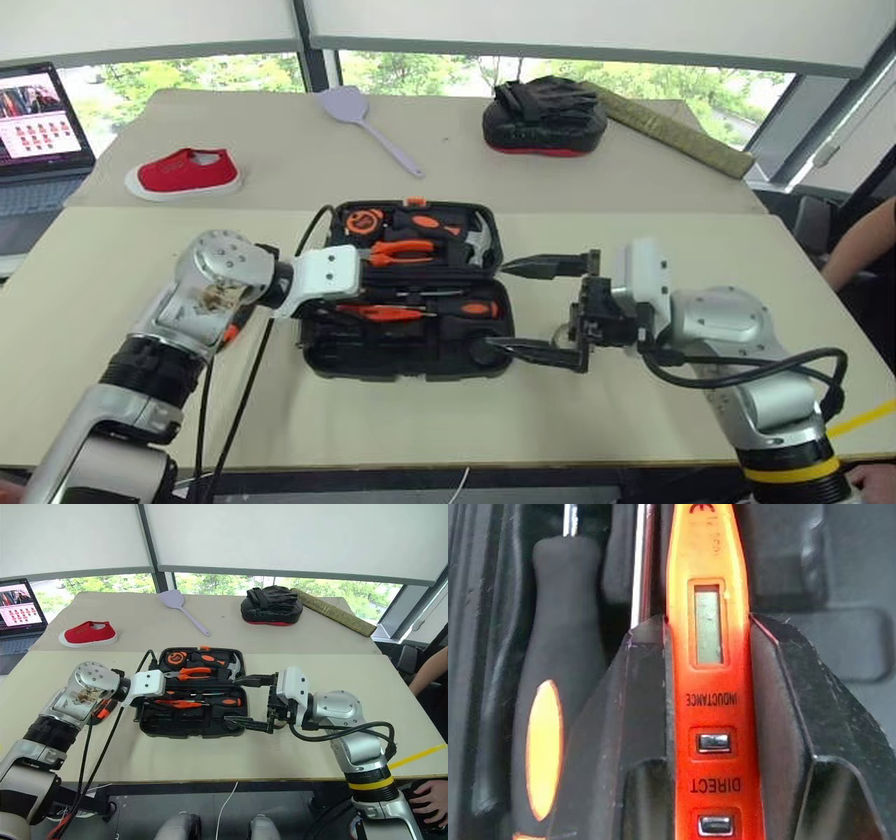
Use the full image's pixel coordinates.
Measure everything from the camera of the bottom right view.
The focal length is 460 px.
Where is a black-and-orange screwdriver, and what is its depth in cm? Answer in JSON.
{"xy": [547, 710], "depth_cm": 11.2}
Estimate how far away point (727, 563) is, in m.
0.10
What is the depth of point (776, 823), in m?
0.07
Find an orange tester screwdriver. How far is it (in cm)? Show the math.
Position in the image: (701, 548)
Opposite edges: (666, 613), (748, 610)
Size in pixels = sqrt((748 - 666)^2 + (613 - 610)^2) = 82 px
Actual size ≈ 1.7 cm
Distance = focal length * actual size / size in pixels = 460 * 1.7 / 82 = 9.5 cm
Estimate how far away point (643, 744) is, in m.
0.06
